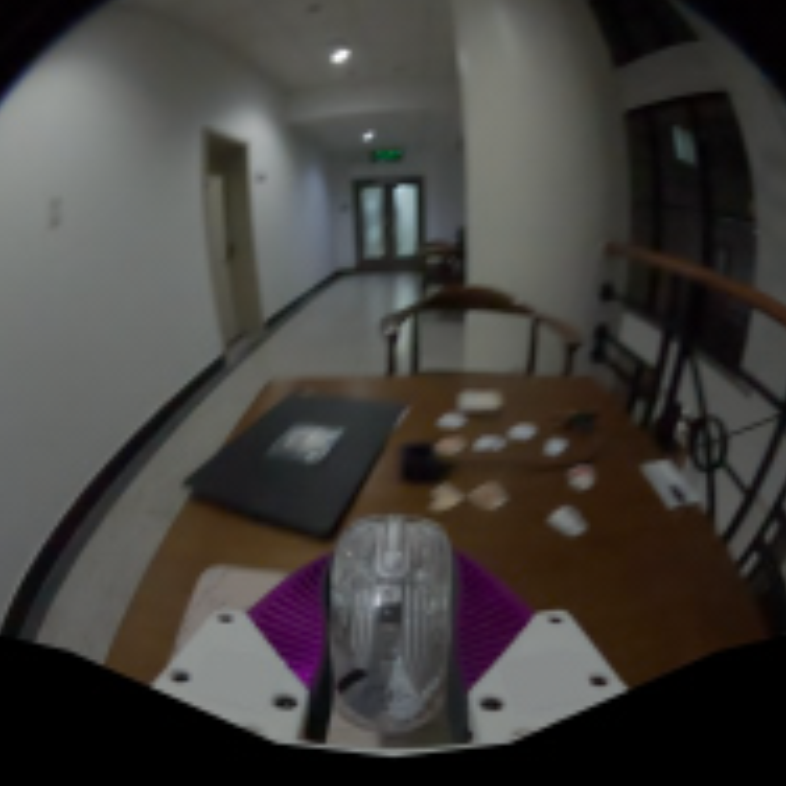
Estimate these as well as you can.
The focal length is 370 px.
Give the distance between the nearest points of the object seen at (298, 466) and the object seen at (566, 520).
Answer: 229 mm
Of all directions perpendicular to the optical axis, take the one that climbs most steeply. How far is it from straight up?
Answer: 27°
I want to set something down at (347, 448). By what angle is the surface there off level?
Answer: 3°
